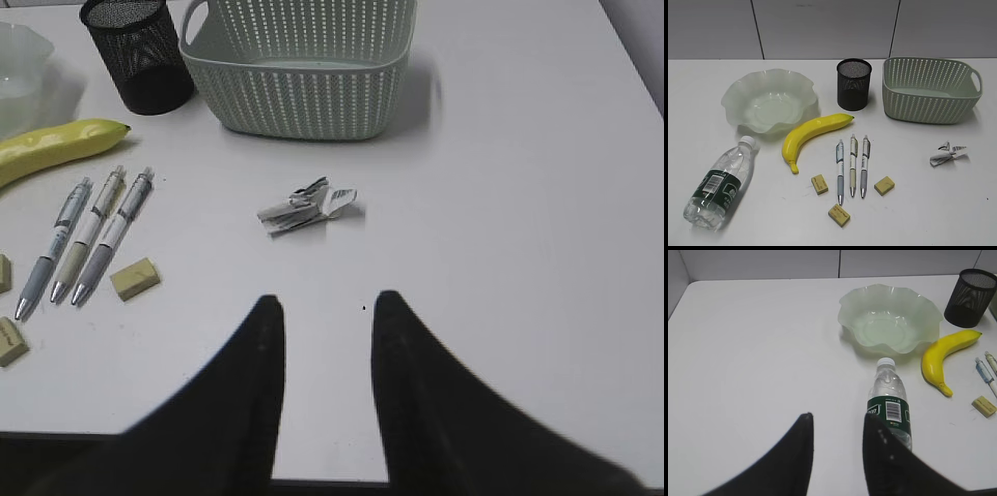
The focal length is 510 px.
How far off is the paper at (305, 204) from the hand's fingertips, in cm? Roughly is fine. 29 cm
